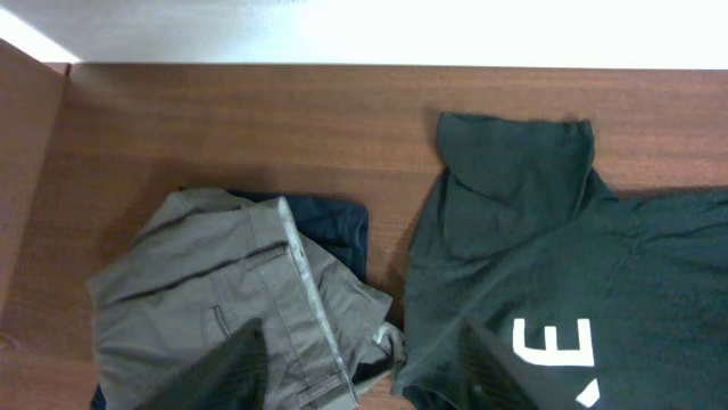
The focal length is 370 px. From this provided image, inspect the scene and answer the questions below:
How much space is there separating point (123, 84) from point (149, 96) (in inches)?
2.03

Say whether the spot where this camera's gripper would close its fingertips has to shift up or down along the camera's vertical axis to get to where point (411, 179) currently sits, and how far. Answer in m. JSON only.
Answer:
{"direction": "up", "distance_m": 0.066}

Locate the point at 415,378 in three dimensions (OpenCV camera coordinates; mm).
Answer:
(56, 191, 406)

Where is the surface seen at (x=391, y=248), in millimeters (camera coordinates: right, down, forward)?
(33, 52, 446)

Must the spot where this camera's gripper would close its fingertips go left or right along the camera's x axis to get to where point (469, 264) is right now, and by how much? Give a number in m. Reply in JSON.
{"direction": "right", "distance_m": 0.122}

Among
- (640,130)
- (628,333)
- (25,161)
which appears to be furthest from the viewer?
(25,161)

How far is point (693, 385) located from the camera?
0.377 m

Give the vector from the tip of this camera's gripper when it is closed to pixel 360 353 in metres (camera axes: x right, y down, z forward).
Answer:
(-0.004, 0.122, 0.294)

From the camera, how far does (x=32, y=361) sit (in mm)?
476

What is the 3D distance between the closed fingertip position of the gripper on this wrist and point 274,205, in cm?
32.7

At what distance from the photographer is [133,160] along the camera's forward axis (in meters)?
0.520

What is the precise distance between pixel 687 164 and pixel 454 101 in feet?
0.906

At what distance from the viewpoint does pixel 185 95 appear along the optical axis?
1.742ft

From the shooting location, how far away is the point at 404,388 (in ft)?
1.341

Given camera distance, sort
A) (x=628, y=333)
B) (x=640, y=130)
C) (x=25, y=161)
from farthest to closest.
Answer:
1. (x=25, y=161)
2. (x=640, y=130)
3. (x=628, y=333)

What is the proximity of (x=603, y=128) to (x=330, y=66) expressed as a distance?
356 millimetres

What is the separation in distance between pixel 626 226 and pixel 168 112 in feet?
2.003

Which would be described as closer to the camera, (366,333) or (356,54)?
(366,333)

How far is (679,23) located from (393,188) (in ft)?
1.126

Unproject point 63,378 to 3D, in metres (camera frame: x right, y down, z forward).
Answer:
(-0.384, 0.220, 0.466)

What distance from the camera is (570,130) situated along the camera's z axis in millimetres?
441

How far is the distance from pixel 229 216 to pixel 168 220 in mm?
70

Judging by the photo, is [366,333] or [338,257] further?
[338,257]

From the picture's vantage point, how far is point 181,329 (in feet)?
1.247

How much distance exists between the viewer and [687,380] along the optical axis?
1.241 feet

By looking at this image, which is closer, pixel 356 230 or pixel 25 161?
pixel 356 230

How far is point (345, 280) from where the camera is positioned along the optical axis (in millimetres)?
407
